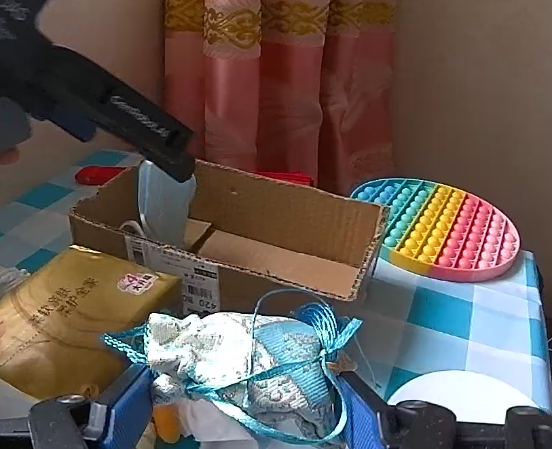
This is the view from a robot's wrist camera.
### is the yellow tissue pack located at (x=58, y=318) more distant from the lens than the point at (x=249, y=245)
no

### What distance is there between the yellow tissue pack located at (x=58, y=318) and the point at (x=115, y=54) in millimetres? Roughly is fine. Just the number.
478

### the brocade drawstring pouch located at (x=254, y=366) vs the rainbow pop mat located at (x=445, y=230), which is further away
rainbow pop mat

